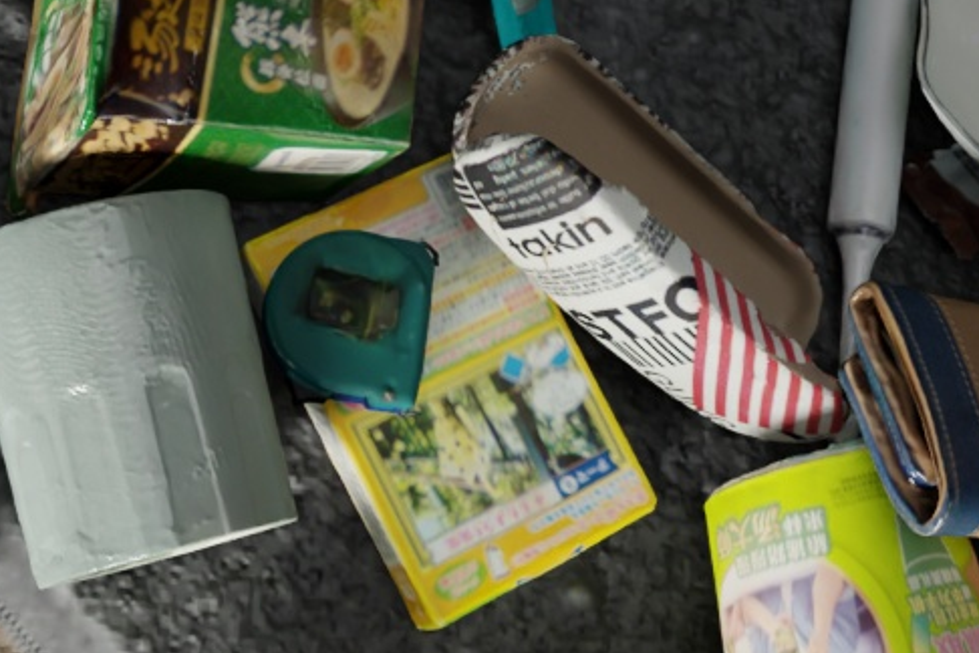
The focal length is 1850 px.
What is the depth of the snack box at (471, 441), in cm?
61.7
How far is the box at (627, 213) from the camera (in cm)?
61.8
